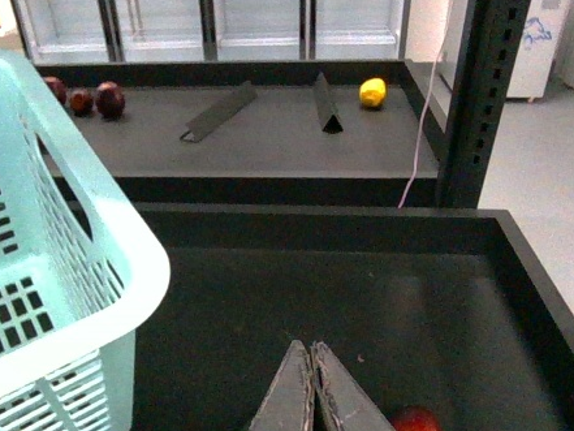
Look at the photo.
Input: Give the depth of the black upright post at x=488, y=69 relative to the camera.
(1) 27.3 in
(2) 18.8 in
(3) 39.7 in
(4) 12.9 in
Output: 1
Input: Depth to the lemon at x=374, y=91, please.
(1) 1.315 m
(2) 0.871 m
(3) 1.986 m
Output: 1
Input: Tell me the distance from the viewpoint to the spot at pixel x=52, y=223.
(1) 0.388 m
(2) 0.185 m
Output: 1
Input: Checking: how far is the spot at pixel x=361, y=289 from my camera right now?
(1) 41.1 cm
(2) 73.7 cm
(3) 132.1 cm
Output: 2
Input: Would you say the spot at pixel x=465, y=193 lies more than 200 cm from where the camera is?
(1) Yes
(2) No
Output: 2
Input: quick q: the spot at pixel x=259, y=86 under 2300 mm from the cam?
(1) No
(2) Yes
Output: 2
